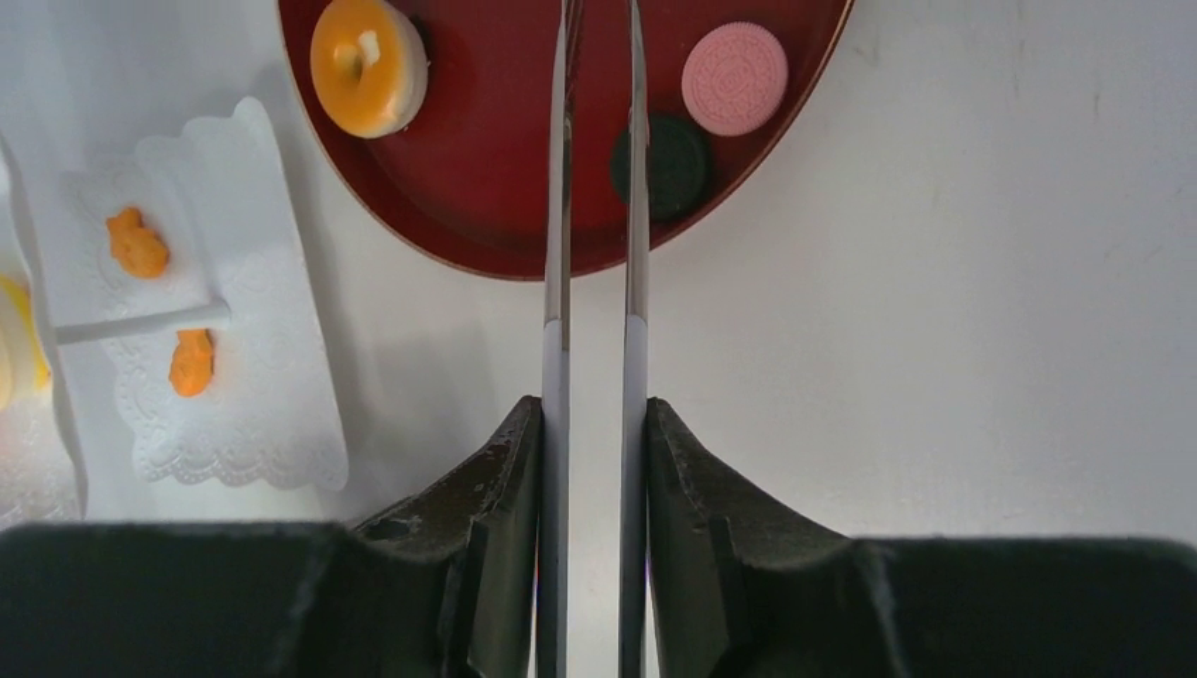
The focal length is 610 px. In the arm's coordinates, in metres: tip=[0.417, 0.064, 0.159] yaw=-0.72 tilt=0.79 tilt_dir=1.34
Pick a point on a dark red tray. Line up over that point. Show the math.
Dark red tray: at (450, 177)
Spot straight below the gripper: (738, 312)
Gap right in the picture ≈ -0.158 m
Gap up in the picture ≈ 0.064 m
Picture right, in the arm's axes = (cos(yaw), sin(yaw)) = (cos(-0.72), sin(-0.72)) = (0.752, -0.659)
Picture up, in the arm's axes = (-sin(yaw), cos(yaw)) = (0.659, 0.752)
Move = gap right × picture right + gap up × picture up = -0.158 × (0.752, -0.659) + 0.064 × (0.659, 0.752) = (-0.077, 0.152) m
Target = tip + move = (0.417, 0.064) + (-0.077, 0.152) = (0.340, 0.216) m
Distance to move = √((-0.077)² + 0.152²) = 0.170 m
Already lined up (within 0.02 m)? 0.170 ≥ 0.02, so no
